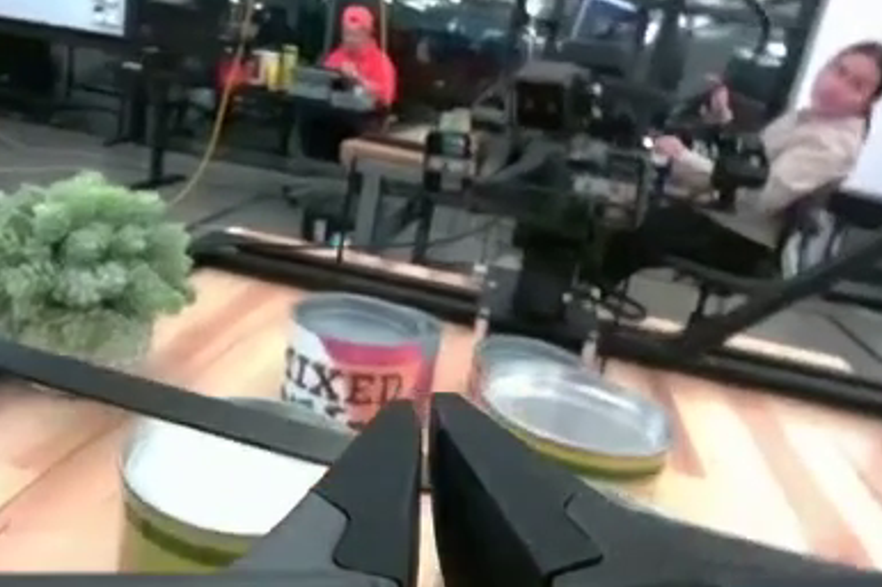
The along-axis distance from the fingertips to the can @ column 356, row 356 works out to 0.144 m.
